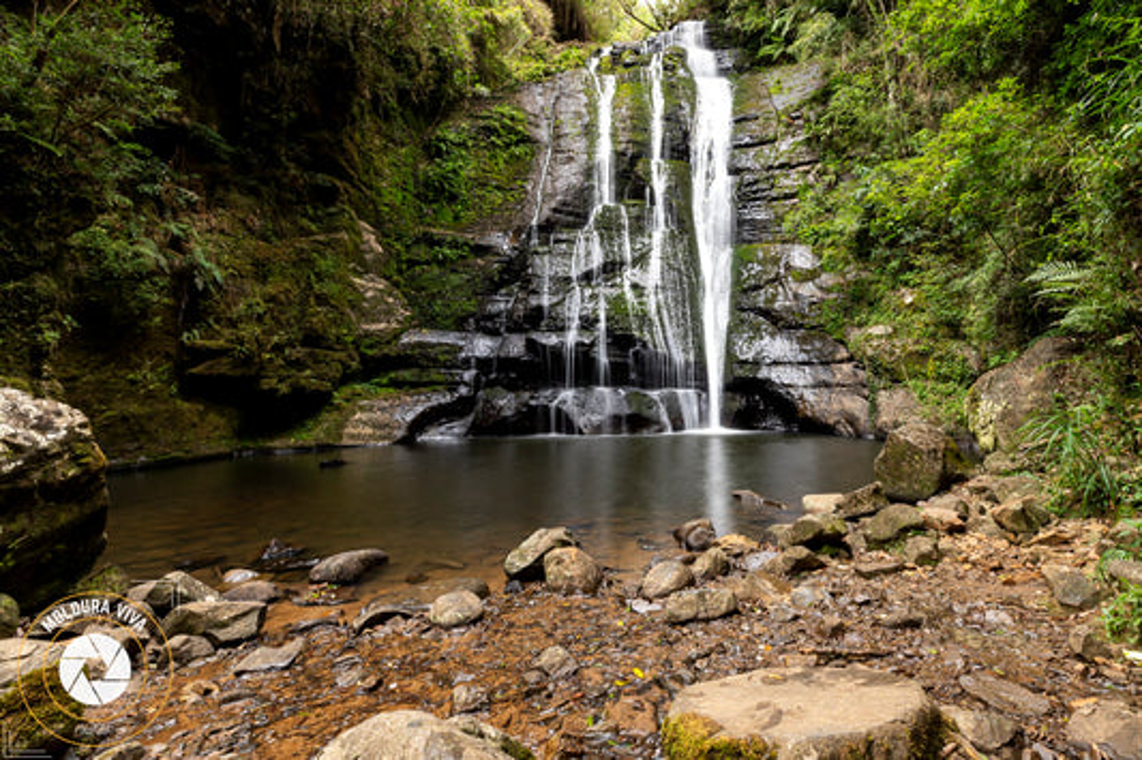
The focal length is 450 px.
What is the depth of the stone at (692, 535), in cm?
381.7
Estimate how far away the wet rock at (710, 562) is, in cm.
311.1
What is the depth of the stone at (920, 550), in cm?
297.1
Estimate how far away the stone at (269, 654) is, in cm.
220.9
